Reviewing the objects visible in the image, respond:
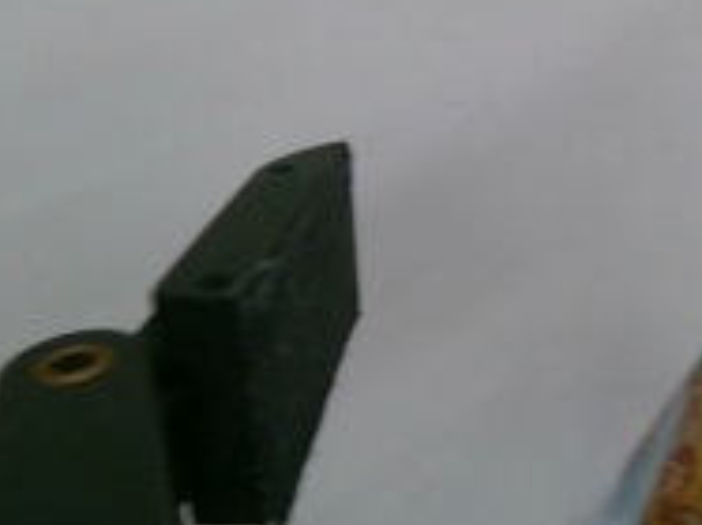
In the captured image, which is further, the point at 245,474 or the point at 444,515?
the point at 444,515

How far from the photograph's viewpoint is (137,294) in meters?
0.198

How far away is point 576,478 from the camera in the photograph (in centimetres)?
19.1

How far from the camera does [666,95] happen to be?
0.836ft

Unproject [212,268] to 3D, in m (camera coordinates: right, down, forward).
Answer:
(-0.012, 0.000, 0.080)

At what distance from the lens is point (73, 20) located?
234 mm

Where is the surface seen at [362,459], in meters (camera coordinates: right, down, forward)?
(0.003, 0.043, 0.187)

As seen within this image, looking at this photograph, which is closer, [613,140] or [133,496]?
[133,496]

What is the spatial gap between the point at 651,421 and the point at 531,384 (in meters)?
0.033

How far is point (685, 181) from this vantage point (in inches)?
9.41

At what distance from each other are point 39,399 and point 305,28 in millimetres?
190

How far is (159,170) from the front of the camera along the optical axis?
0.704 feet

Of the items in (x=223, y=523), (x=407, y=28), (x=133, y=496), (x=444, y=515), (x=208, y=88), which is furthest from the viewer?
(x=407, y=28)

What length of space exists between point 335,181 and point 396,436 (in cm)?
10.3

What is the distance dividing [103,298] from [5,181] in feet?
0.126

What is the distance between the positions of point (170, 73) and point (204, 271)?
16.3 centimetres

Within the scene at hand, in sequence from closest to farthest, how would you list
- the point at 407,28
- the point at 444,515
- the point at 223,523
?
the point at 223,523 → the point at 444,515 → the point at 407,28

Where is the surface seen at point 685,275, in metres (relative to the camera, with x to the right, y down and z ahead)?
(0.096, 0.004, 0.223)

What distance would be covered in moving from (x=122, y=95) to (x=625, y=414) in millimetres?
153

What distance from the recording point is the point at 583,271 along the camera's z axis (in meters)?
0.218

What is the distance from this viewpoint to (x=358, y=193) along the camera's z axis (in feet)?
0.721

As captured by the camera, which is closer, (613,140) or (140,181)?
(140,181)

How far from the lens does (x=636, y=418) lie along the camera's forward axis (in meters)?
0.200
